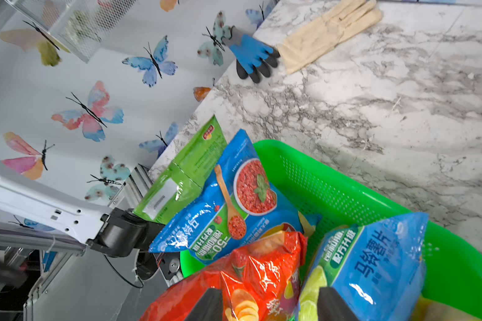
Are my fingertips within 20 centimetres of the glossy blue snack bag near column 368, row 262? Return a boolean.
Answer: True
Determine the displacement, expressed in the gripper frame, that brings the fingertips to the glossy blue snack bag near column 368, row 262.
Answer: It's 75 millimetres to the right, 27 millimetres down and 48 millimetres forward.
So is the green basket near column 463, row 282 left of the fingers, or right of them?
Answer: Right.
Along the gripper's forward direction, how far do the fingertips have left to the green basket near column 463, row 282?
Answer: The green basket near column 463, row 282: 88 millimetres.
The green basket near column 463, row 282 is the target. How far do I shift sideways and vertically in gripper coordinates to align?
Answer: The alignment correction needed for the green basket near column 463, row 282 in the tool frame is 205 millimetres to the right and 94 millimetres down.
